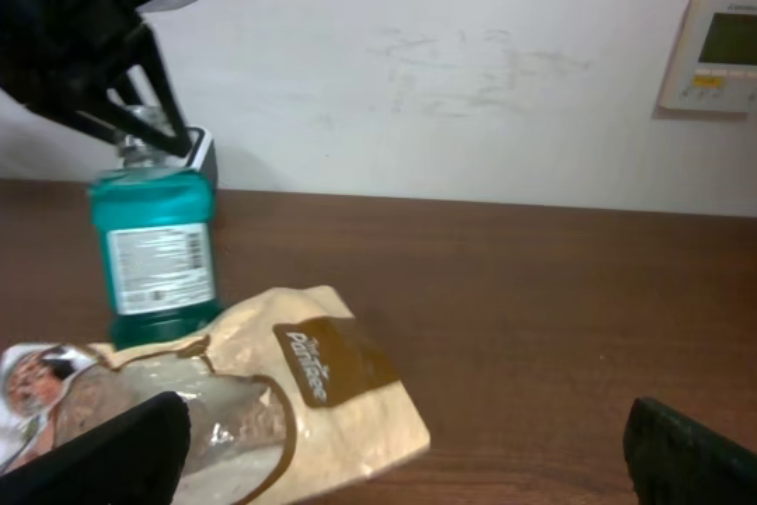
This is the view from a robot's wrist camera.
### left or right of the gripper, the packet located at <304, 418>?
left

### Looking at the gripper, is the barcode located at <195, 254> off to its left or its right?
left

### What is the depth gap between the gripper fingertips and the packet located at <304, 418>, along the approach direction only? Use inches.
5

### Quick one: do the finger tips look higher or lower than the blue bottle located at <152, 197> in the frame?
lower

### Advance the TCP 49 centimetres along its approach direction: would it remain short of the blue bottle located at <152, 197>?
no

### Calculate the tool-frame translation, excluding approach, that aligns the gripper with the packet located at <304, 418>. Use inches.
2 left, 5 down

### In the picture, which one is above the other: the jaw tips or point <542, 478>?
the jaw tips

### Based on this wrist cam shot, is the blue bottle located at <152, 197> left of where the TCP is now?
yes

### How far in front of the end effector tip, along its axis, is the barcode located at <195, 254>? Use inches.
8

